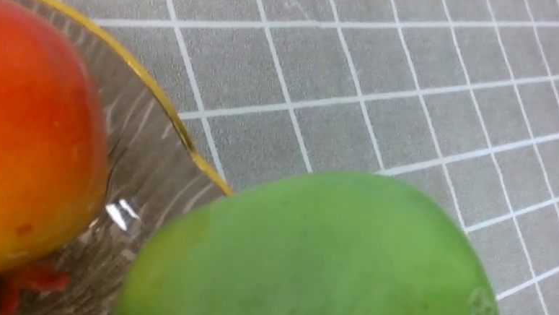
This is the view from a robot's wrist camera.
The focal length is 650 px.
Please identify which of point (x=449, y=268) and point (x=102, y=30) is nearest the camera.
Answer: point (x=449, y=268)
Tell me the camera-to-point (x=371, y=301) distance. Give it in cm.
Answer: 9.6
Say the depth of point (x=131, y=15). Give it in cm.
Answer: 26.9
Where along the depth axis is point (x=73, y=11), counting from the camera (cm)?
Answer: 25.4
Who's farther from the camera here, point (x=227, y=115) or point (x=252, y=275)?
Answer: point (x=227, y=115)
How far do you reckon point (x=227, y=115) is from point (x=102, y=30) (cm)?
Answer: 6.0
